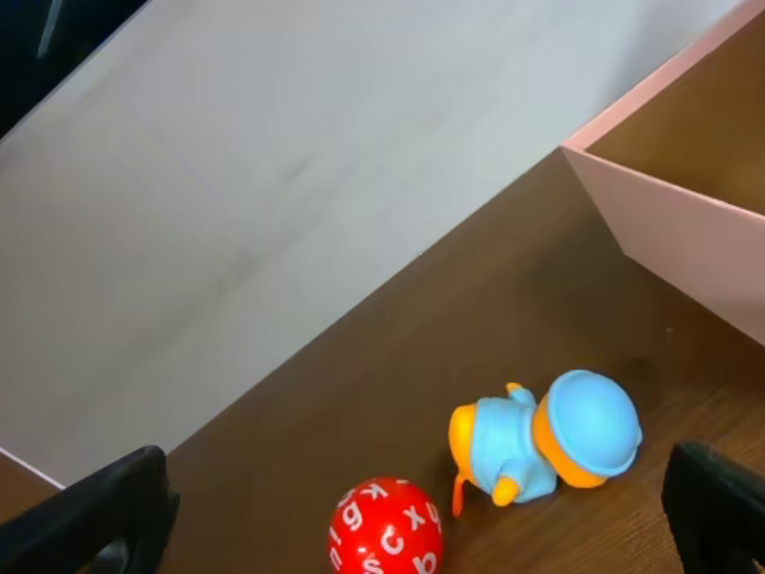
Suppose something hits the red ball on the side opposite the blue-orange duck toy. Does the red ball move right or left in the image?
Right.
If the blue-orange duck toy were knocked directly away from the red ball, would it slide toward the right or left edge of the picture?
Right.
